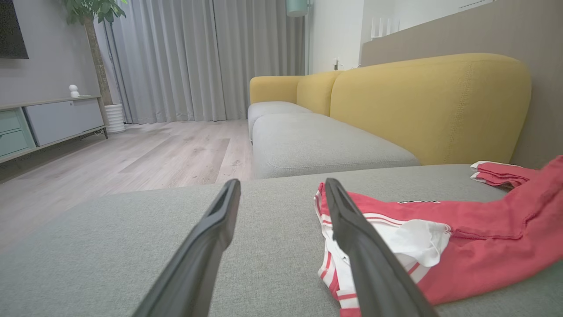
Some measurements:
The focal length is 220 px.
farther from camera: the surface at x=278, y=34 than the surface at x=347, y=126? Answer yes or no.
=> Yes
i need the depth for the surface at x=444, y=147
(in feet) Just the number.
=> 2.3
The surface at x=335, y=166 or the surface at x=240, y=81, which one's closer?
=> surface at x=335, y=166
